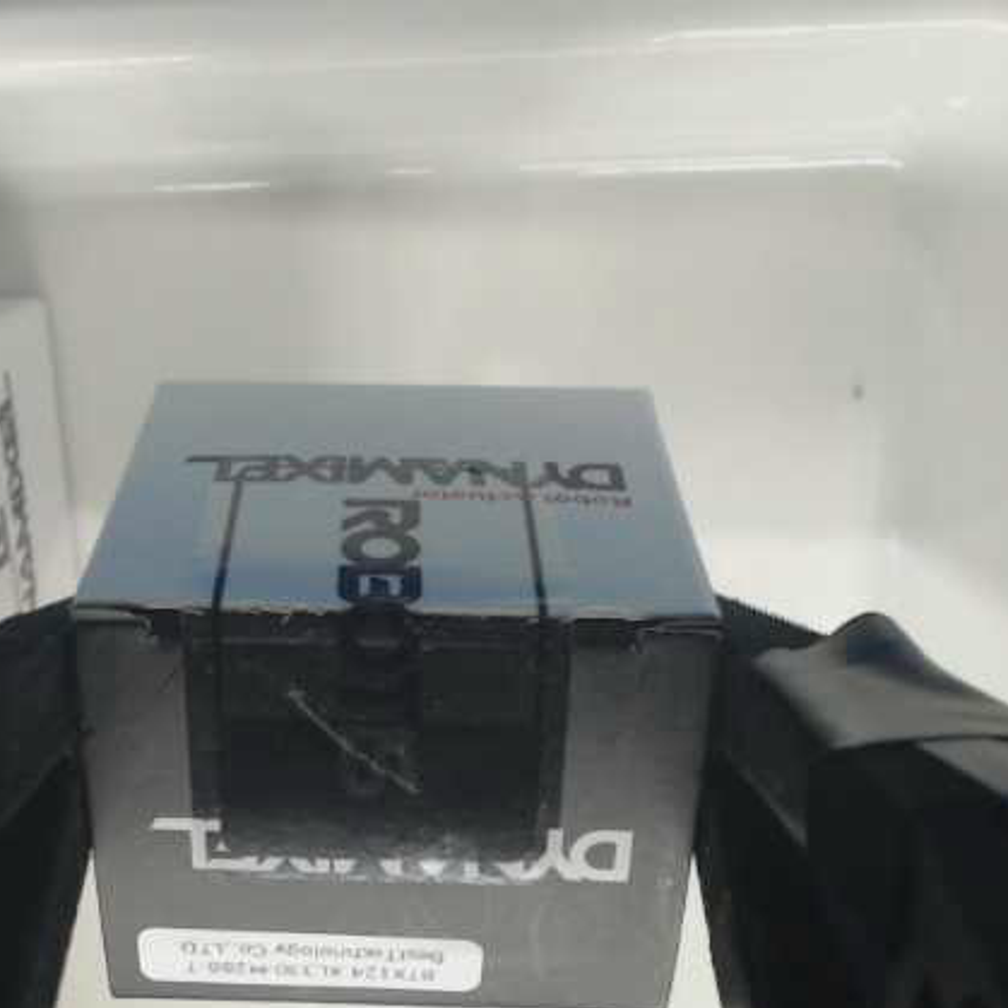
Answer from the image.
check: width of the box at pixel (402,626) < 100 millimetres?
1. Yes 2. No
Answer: 1
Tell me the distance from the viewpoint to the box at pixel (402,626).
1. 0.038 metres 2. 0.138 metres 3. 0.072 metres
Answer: 2
